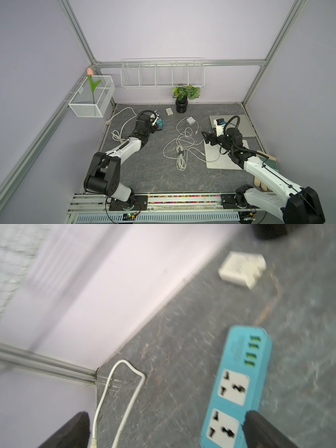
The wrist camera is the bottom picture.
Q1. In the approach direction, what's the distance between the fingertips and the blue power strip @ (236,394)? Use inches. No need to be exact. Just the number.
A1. 3

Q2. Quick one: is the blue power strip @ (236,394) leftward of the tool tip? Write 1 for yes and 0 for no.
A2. 0

